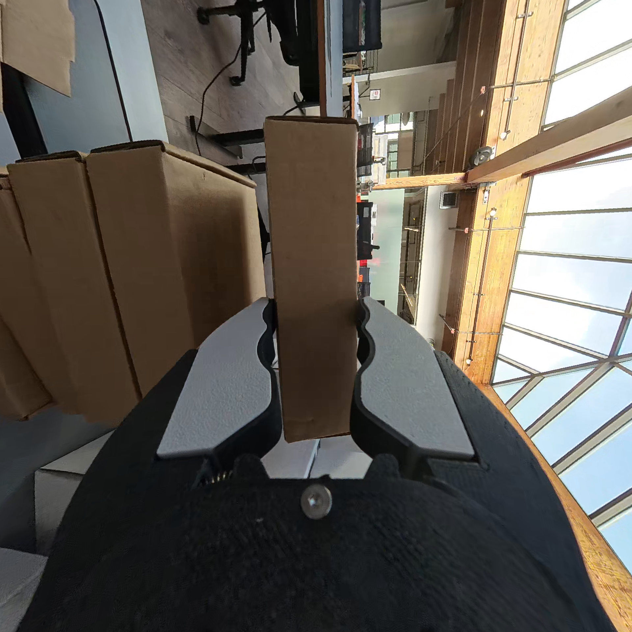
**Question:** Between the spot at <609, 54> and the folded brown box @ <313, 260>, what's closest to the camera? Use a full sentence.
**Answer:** Of the spot at <609, 54> and the folded brown box @ <313, 260>, nearest the camera position is the folded brown box @ <313, 260>.

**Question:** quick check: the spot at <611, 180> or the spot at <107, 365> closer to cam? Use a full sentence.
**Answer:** Of the spot at <611, 180> and the spot at <107, 365>, the lower depth value goes to the spot at <107, 365>.

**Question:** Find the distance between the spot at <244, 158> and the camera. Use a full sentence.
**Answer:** In camera coordinates, the spot at <244, 158> has a depth of 2.094 meters.

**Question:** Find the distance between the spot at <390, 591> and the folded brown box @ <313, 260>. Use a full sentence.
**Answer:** The Euclidean distance from the spot at <390, 591> to the folded brown box @ <313, 260> measures 0.105 meters.

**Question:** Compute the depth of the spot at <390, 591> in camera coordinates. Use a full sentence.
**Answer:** The distance between the lens and the spot at <390, 591> is 0.040 meters.

